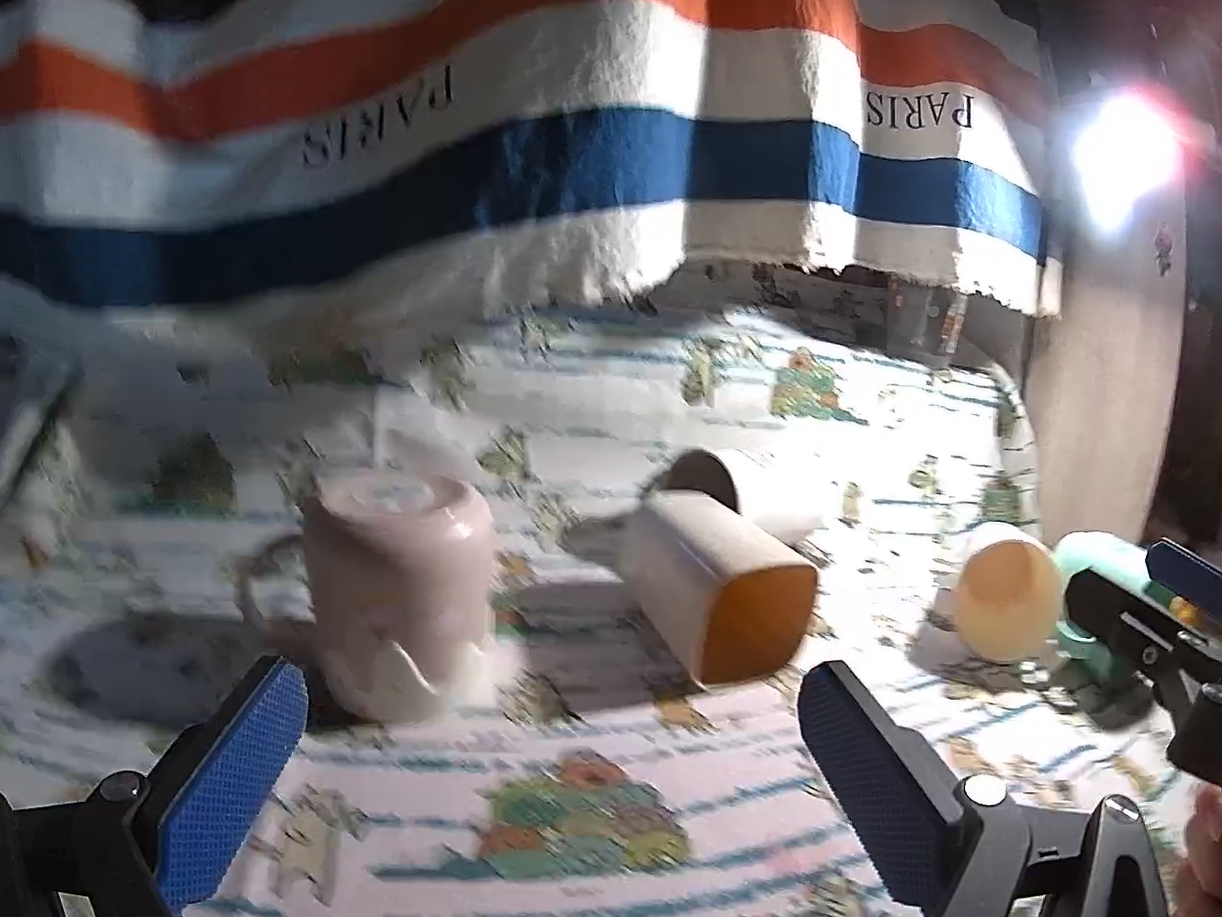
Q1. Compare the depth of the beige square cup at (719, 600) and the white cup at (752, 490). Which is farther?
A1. white cup

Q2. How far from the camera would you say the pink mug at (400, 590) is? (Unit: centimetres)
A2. 21.1

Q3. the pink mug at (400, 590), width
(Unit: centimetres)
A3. 7.7

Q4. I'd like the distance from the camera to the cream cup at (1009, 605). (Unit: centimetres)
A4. 26.3

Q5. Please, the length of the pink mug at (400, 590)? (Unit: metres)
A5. 0.110

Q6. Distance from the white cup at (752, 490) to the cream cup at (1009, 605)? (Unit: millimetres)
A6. 186

